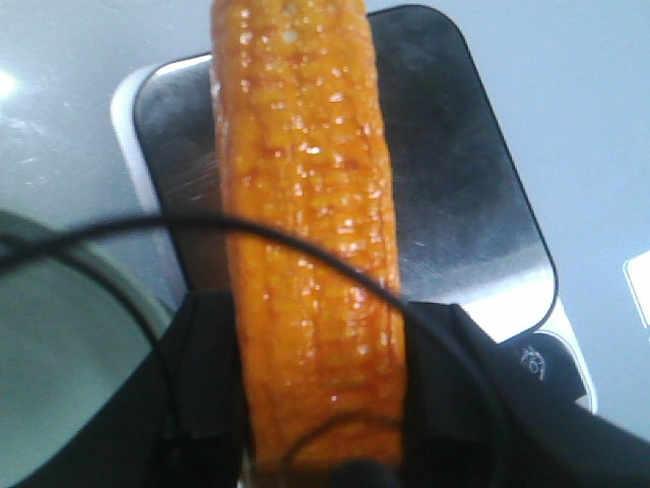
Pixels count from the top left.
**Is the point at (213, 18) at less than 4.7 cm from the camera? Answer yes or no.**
No

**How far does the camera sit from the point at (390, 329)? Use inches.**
3.7 in

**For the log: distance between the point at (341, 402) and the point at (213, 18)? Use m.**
0.079 m

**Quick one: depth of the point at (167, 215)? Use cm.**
17.0 cm

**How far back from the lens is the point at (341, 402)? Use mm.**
90 mm

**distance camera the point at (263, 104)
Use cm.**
9.4 cm

